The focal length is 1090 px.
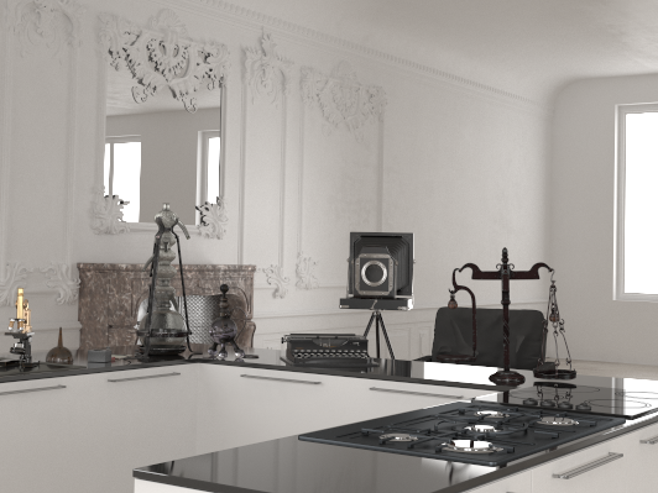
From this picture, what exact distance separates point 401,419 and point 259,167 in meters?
6.91

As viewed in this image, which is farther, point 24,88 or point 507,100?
point 507,100

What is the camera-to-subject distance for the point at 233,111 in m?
9.38

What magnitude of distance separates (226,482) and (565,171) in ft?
44.3

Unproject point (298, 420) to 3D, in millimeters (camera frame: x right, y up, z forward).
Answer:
(-119, -681, 4293)

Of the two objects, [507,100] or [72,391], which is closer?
[72,391]

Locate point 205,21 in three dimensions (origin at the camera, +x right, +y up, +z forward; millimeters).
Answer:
(-1027, 1879, 9062)

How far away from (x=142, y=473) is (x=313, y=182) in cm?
827

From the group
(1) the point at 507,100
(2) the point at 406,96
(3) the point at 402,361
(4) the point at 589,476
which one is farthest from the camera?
(1) the point at 507,100

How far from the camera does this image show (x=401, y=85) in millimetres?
11745

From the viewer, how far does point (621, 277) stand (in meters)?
14.7

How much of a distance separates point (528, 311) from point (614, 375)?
5.34 m

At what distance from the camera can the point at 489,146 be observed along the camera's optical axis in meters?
13.5

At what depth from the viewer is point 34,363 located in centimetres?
411

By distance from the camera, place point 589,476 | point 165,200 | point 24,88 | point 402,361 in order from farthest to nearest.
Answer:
1. point 165,200
2. point 24,88
3. point 402,361
4. point 589,476

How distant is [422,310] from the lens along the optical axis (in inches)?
478

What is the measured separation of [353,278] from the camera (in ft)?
28.3

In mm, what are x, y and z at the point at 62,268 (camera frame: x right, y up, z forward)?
(-1903, -158, 7792)

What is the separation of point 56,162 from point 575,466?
229 inches

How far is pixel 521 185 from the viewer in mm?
14345

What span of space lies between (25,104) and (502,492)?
5955 millimetres

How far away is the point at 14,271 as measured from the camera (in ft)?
24.3

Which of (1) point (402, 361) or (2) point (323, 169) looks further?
(2) point (323, 169)
